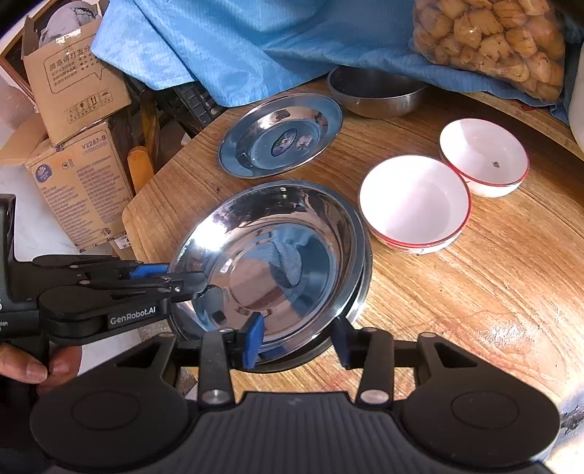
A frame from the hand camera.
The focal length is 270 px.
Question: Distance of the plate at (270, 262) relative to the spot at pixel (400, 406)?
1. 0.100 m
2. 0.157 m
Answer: 2.

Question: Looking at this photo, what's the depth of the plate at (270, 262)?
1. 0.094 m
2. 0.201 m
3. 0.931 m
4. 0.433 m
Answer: 2.

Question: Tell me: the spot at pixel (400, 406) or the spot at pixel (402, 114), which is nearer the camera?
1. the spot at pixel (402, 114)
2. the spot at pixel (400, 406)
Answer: 2.

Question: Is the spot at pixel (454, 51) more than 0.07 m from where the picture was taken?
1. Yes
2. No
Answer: 1.

